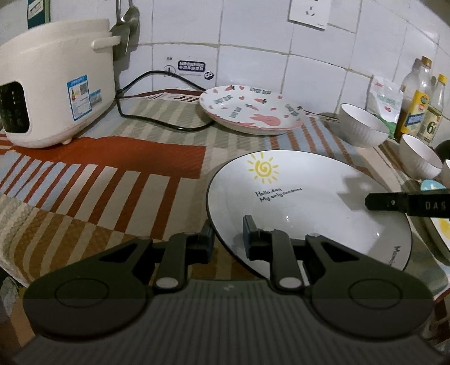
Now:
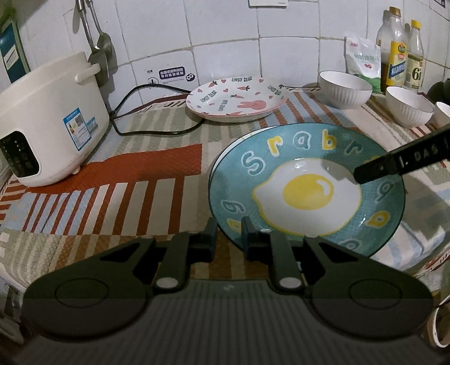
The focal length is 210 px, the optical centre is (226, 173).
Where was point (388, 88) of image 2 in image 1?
[404, 136]
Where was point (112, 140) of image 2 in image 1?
[112, 119]
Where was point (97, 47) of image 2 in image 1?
[123, 19]
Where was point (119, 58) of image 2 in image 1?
[141, 36]
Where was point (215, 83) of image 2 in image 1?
[233, 88]
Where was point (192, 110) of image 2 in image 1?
[204, 108]
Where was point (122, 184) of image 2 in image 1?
[111, 168]
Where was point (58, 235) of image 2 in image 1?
[30, 206]
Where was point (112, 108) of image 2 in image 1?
[121, 86]
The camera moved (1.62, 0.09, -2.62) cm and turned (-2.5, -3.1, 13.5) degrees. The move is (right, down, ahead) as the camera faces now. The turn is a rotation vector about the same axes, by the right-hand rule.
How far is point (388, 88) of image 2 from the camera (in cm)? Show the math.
Match in image 1: (404, 136)
Lens distortion: too large to triangulate
Depth by eye ~ 32.3 cm
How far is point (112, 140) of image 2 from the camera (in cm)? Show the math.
Match in image 1: (112, 119)
Lens distortion: too large to triangulate
Depth by eye ~ 38.9 cm
